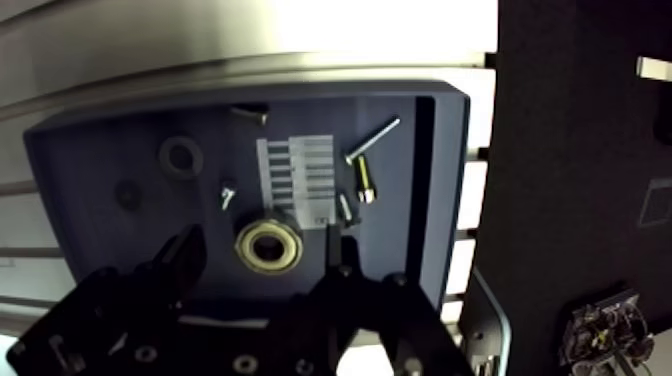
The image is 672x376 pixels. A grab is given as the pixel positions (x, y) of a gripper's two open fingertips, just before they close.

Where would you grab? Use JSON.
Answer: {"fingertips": [[218, 230], [321, 250]]}

